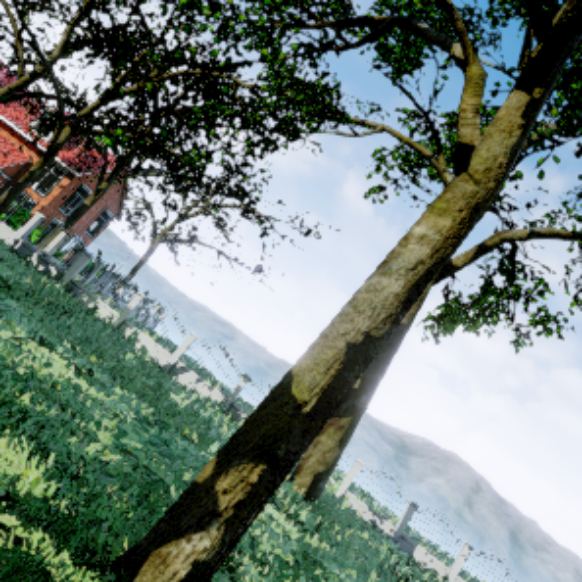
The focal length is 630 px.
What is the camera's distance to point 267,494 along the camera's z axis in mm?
6883

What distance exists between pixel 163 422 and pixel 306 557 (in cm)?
547

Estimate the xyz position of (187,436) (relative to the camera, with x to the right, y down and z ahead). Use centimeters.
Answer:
(-262, 379, 1850)

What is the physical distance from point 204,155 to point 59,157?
22.3 meters

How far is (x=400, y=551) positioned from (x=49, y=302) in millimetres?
17014

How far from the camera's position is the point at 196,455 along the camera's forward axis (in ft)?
52.3

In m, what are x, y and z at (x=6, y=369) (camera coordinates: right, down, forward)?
(-4.42, 1.14, 11.25)

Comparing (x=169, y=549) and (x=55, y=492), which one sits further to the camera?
(x=55, y=492)

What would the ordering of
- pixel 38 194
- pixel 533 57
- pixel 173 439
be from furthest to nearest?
pixel 38 194 > pixel 173 439 > pixel 533 57

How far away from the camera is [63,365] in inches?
592

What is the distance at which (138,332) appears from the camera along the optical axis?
104 feet

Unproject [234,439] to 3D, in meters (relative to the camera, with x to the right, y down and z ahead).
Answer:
(-0.52, 1.51, 7.06)

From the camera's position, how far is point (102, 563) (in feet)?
22.1

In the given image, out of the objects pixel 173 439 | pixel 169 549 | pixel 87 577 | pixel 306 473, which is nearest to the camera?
pixel 87 577

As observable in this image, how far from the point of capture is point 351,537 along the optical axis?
20753 millimetres

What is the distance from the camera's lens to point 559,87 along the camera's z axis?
11.8 meters

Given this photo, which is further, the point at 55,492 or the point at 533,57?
the point at 533,57

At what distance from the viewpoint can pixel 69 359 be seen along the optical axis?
16205mm

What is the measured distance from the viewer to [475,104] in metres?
8.73

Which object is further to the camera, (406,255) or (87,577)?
(406,255)

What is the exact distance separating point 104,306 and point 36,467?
2457 centimetres

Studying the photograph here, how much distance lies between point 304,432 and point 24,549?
2.62m

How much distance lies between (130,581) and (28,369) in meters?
6.87
